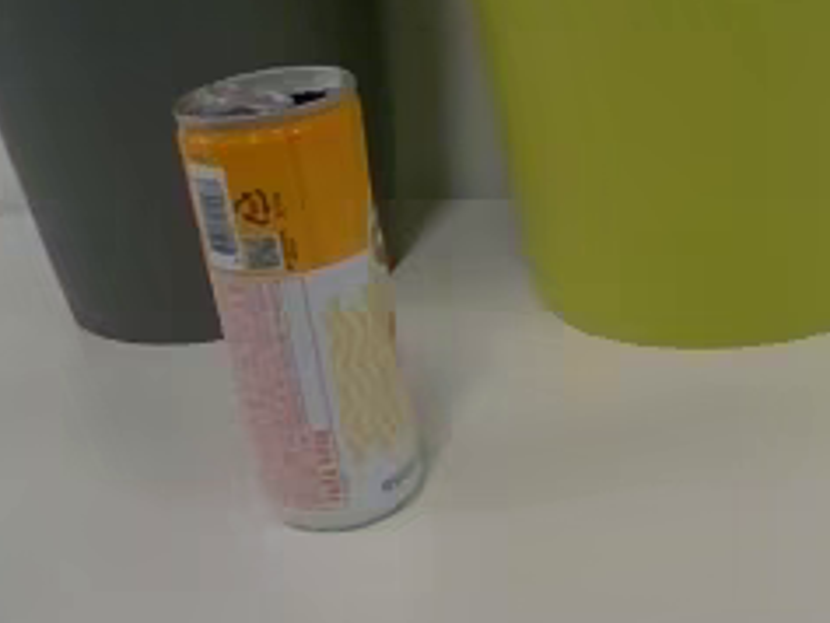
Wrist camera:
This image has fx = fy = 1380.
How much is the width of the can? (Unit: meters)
0.052
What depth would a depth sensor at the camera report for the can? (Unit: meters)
0.392
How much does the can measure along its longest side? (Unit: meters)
0.141
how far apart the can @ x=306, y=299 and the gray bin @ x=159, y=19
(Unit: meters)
0.172
